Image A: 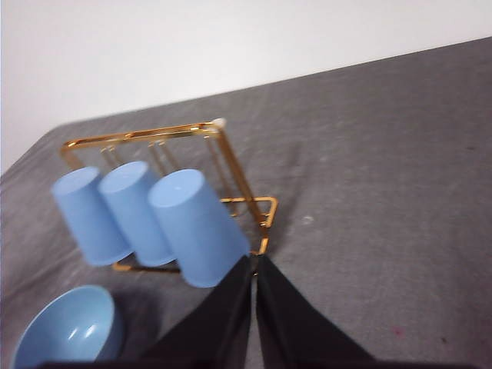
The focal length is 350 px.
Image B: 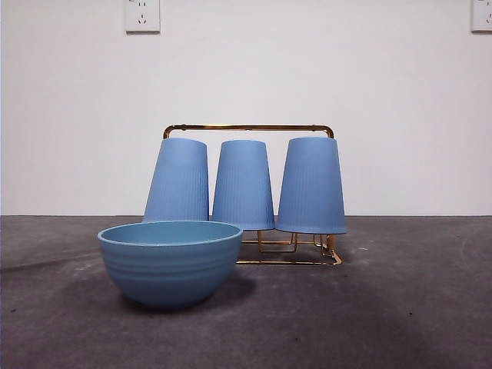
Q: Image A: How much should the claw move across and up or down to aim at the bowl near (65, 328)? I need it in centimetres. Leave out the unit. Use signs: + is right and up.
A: (-22.0, -23.6)
